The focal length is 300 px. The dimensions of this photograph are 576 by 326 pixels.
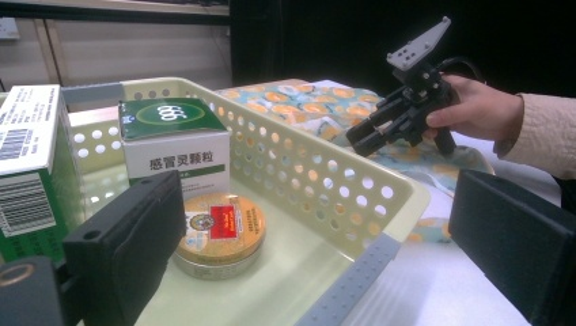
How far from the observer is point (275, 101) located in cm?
55.2

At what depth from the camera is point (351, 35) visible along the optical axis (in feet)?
3.708

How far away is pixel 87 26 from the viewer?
129.3 centimetres

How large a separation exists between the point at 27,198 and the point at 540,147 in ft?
1.519

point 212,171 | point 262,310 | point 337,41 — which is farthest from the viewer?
point 337,41

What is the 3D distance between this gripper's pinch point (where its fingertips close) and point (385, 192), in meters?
0.110

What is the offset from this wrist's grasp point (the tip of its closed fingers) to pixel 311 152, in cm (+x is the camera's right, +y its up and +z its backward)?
(0.9, 1.6, -12.2)

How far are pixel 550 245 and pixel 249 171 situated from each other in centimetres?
24.9

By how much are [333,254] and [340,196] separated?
49 mm

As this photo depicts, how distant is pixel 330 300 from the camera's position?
4.16 inches

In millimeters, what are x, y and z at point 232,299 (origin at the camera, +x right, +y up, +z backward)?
(-36, -90, -194)

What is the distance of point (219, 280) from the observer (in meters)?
0.203

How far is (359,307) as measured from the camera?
201 mm

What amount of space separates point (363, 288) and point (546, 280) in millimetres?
61

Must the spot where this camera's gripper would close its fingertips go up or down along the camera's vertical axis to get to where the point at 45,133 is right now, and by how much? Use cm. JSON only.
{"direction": "up", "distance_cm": 2.4}

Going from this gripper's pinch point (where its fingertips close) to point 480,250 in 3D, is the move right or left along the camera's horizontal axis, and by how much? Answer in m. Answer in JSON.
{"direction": "right", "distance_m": 0.045}

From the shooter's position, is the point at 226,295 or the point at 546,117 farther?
the point at 546,117

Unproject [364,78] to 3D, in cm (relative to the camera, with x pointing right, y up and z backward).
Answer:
(29.0, 32.3, -111.8)

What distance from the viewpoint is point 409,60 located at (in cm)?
33.4

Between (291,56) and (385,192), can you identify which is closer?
(385,192)

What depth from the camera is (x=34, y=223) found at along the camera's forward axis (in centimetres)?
14.2

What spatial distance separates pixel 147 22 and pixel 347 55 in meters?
0.765

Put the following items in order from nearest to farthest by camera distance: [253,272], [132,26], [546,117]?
[253,272]
[546,117]
[132,26]

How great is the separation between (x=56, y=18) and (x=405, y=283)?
3.742 feet

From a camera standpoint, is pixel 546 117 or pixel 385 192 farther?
pixel 546 117

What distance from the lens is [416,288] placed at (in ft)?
0.718

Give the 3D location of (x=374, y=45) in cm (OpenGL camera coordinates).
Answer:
(30.9, 42.3, -105.6)
